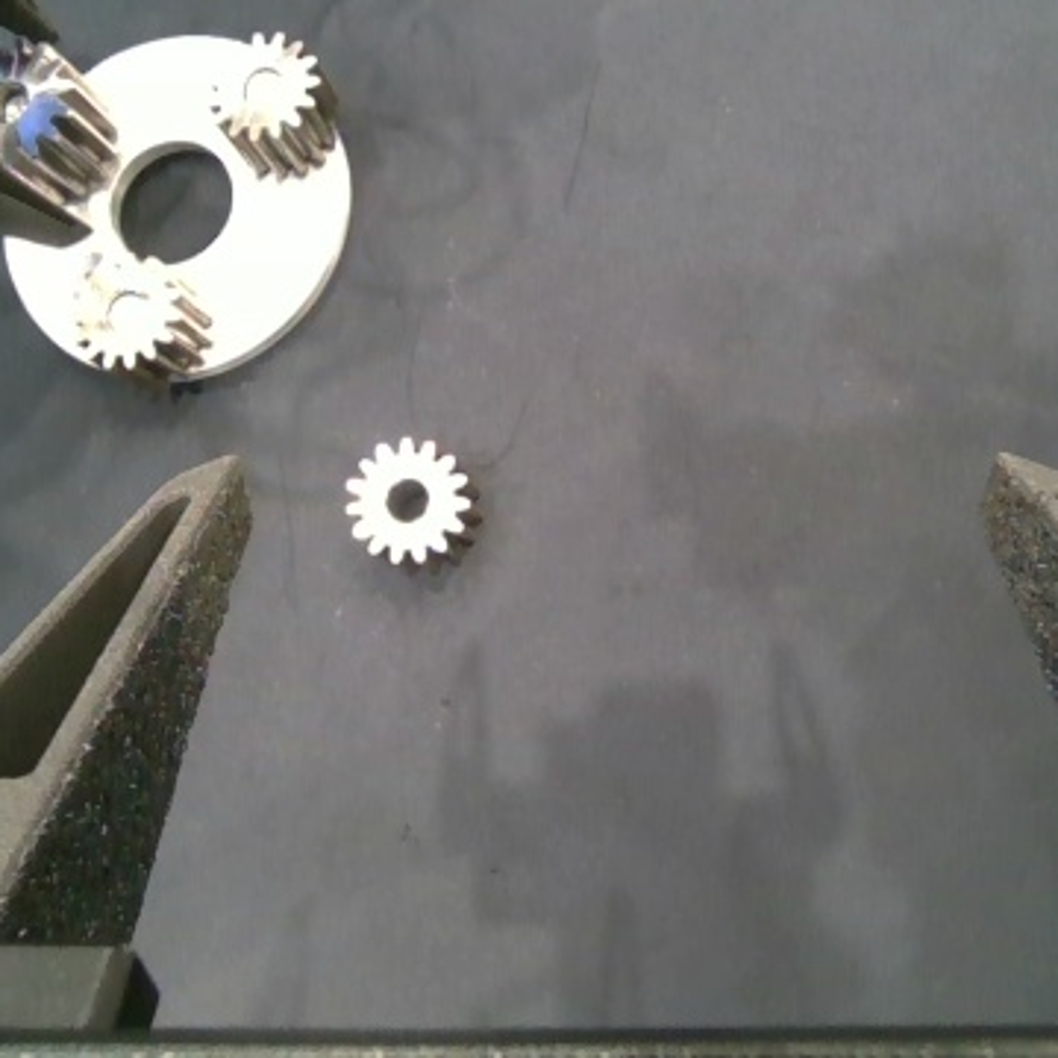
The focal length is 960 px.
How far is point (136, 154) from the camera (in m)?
0.37
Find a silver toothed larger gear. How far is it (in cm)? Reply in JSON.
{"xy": [412, 495], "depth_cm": 32.2}
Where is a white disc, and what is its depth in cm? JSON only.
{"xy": [257, 277], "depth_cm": 35.4}
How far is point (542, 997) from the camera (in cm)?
31.0
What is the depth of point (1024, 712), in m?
0.30
